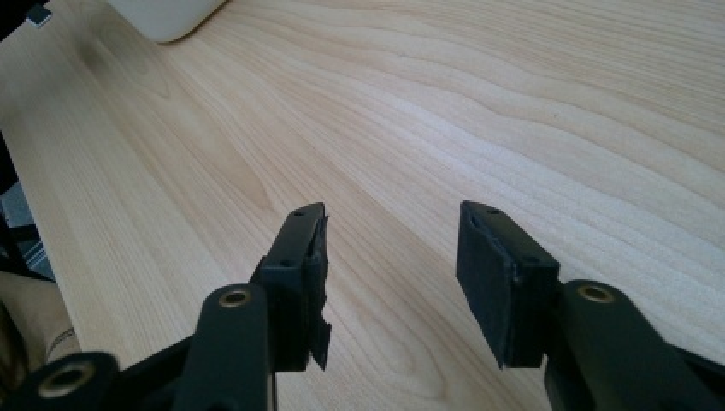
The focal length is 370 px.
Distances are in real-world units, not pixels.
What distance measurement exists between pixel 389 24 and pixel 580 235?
16.4 centimetres

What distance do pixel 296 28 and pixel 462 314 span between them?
0.216 m

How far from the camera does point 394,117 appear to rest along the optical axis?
19.5cm

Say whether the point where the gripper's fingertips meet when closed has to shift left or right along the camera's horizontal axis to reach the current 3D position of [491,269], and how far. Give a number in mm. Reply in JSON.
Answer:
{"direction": "right", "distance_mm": 19}

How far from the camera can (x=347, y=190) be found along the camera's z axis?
7.22 inches

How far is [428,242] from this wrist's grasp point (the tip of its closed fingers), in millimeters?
52

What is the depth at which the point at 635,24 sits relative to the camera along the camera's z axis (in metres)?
0.174

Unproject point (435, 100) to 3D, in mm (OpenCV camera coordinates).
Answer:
(38, -54, 191)

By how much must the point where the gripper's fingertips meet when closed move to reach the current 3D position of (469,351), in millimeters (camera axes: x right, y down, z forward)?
(31, 47, 23)

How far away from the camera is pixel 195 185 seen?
219 mm

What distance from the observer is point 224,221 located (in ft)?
0.655

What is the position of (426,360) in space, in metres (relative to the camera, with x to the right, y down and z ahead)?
(0.024, 0.058, 0.139)

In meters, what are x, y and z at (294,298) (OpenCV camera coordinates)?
(-0.013, 0.018, 0.071)

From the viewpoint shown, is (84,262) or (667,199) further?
(84,262)

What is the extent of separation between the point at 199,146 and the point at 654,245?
0.776 ft

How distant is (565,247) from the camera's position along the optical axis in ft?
0.465

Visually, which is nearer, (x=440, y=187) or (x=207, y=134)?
(x=440, y=187)

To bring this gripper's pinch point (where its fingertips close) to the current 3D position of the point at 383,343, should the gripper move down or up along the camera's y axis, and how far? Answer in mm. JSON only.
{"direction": "down", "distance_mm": 48}

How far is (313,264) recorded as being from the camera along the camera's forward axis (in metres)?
0.078

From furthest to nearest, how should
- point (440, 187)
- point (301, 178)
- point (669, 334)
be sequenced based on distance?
point (301, 178)
point (440, 187)
point (669, 334)

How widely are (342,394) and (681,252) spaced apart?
132 millimetres

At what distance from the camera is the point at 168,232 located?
8.26 inches

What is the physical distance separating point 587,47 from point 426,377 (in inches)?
6.60

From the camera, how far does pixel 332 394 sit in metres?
0.143

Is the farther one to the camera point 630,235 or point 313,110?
point 313,110

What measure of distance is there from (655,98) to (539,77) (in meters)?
0.047

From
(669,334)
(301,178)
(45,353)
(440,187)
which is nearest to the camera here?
(669,334)
